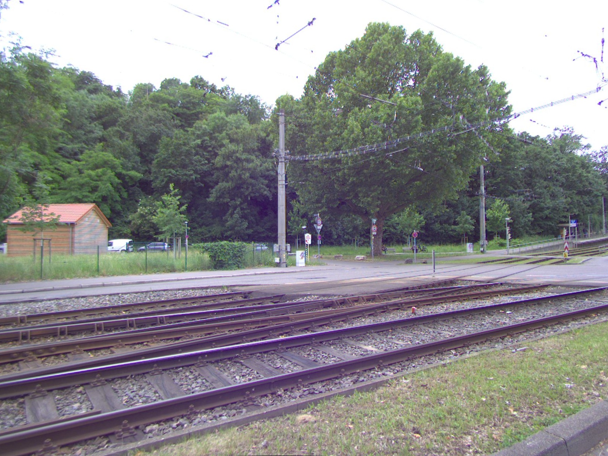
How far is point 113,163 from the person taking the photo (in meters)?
50.8

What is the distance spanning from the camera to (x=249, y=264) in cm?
2528

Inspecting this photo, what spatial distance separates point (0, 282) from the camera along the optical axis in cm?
1536

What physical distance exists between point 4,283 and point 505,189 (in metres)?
66.5

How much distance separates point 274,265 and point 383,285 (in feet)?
43.0

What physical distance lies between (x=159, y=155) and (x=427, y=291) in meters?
47.9

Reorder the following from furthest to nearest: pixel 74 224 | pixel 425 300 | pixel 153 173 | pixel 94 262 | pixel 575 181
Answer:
1. pixel 575 181
2. pixel 153 173
3. pixel 74 224
4. pixel 94 262
5. pixel 425 300

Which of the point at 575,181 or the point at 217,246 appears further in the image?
the point at 575,181

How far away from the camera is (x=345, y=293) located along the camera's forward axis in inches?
433

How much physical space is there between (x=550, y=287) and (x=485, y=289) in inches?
112

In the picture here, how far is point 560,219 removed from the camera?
242 feet

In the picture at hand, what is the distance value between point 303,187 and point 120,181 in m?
28.8

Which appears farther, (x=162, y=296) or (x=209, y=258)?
(x=209, y=258)

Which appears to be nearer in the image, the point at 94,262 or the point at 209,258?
the point at 94,262

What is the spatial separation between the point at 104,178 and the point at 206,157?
48.0ft

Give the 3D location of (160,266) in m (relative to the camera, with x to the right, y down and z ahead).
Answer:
(-8.45, 2.16, 21.54)

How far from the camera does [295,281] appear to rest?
543 inches

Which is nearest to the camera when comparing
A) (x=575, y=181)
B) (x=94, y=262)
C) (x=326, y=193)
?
(x=94, y=262)

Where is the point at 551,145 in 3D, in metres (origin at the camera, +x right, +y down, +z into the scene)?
(48.94, -15.67, 77.25)

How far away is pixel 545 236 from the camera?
63.7 meters

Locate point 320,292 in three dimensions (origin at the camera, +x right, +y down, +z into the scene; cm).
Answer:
(47, 186, 1133)

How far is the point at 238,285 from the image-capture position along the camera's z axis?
42.2 feet

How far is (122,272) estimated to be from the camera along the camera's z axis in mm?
19573
